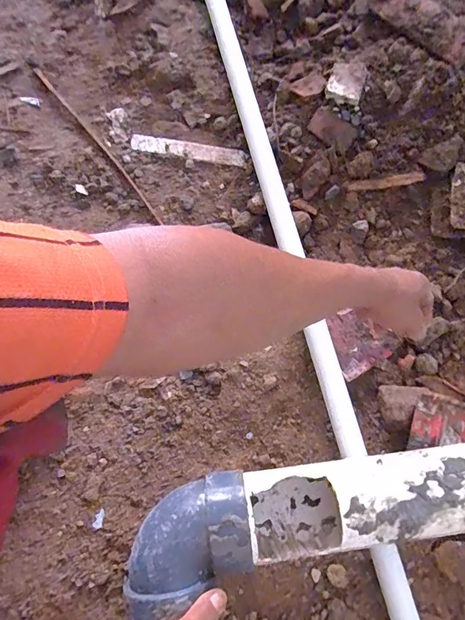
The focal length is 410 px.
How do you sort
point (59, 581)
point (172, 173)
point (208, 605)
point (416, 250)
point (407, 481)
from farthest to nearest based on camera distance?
1. point (172, 173)
2. point (416, 250)
3. point (59, 581)
4. point (407, 481)
5. point (208, 605)

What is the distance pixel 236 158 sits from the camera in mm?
648

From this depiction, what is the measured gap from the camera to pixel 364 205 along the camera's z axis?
60.0 cm

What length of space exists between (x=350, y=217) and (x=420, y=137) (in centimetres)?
14.5

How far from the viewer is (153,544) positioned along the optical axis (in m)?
0.404

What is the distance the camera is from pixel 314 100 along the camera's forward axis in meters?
0.618

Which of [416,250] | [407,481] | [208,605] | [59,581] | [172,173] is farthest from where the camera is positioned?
[172,173]

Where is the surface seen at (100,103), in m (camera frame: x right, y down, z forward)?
(-0.212, -0.332, 0.664)

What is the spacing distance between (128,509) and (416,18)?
0.770 meters

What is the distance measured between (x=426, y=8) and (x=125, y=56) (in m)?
0.461

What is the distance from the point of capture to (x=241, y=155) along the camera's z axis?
0.648 m

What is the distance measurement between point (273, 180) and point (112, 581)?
0.570 metres

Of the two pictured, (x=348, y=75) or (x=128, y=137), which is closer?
(x=348, y=75)

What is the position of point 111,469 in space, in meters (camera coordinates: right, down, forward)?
(-0.152, 0.200, 0.519)

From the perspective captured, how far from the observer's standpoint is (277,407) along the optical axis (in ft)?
1.813

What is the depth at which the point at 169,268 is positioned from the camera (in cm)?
20.5

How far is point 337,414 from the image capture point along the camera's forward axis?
51.9cm

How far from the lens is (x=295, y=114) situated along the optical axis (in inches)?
24.66

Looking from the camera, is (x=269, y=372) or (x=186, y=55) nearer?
(x=269, y=372)

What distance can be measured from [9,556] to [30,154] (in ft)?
1.786

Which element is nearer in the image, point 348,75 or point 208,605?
point 208,605

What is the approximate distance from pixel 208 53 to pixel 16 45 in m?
0.315

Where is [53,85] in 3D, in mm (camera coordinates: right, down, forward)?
(-288, -361, 667)
